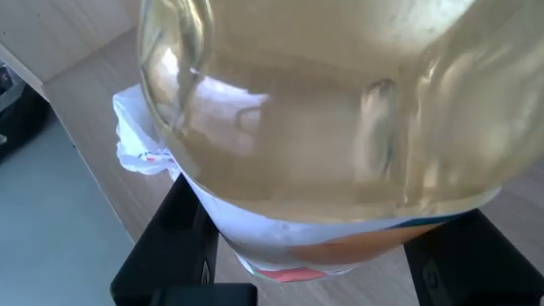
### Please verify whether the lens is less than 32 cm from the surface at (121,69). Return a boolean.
false

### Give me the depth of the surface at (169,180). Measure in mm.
450 mm

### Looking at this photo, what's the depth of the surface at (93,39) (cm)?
67.2 cm

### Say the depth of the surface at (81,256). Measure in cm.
122.9 cm

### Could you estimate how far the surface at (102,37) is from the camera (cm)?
68.0 cm

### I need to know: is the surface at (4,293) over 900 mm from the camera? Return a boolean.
true

